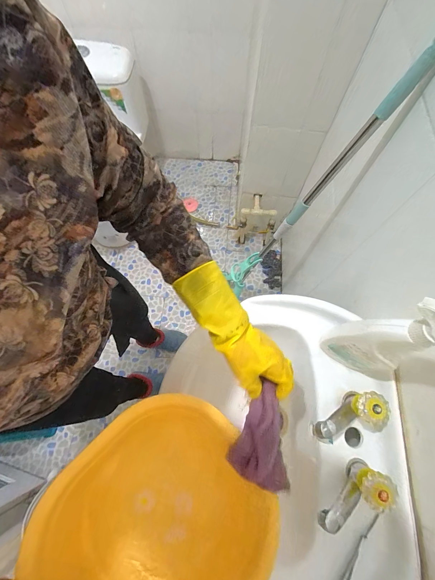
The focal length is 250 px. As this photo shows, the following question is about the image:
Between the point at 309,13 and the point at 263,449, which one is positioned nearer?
the point at 263,449

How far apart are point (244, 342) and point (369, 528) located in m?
0.355

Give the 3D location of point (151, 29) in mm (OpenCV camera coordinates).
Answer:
(-268, -1046, 1010)

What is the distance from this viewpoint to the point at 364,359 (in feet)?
1.299

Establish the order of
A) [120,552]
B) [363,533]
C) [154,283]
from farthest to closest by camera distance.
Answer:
1. [154,283]
2. [363,533]
3. [120,552]

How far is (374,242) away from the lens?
2.967 feet

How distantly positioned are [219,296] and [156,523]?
34.7cm

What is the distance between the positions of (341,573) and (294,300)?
412 mm

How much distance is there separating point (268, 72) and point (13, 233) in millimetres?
1054

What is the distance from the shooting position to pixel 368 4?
1.780 ft

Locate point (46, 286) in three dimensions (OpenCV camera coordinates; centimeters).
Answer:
(-12.0, -0.2, 17.6)

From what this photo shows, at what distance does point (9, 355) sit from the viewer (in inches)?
6.65

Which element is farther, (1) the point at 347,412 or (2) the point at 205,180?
(2) the point at 205,180

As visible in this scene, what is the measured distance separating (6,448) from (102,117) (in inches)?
54.78

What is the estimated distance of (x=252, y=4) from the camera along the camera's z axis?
0.671 m

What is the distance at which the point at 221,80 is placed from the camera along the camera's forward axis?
100.7 cm

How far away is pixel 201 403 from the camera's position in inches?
14.43

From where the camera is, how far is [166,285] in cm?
128.5

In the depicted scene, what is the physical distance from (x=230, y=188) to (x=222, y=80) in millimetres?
548

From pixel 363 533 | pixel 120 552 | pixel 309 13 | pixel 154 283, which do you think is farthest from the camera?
pixel 154 283

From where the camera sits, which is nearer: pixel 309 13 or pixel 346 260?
pixel 309 13

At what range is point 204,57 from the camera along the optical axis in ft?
3.166

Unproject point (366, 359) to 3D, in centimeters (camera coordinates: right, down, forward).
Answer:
(23.2, 10.8, 39.1)
